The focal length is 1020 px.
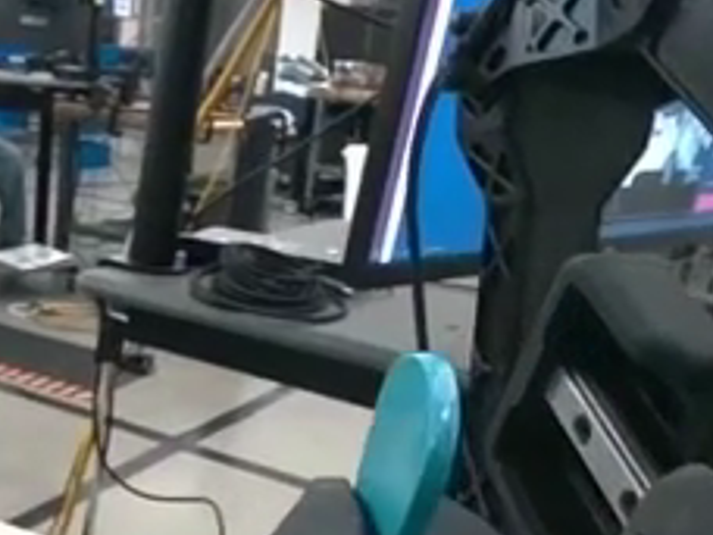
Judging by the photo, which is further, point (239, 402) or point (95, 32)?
point (95, 32)

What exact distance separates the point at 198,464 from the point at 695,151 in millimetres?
2286

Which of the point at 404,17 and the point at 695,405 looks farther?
the point at 404,17

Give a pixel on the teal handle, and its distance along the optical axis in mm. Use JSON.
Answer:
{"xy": [411, 461], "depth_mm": 94}

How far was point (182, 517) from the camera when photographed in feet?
8.760

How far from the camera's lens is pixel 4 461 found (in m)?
2.878

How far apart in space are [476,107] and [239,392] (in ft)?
11.232

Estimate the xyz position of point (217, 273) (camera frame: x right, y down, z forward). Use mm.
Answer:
(-136, 7, 979)

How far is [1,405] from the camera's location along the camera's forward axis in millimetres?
3267

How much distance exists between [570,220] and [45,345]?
3789mm

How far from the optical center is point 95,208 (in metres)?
4.977

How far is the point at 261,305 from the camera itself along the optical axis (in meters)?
0.949

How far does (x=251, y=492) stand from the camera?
2.900 meters

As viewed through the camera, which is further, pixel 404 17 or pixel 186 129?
pixel 186 129

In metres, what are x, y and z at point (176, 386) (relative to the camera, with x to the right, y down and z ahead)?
(-0.680, 0.447, 3.754)

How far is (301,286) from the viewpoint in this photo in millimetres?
958

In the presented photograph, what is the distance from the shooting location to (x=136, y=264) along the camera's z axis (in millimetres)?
1011

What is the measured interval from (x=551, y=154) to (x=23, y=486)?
8.625 ft
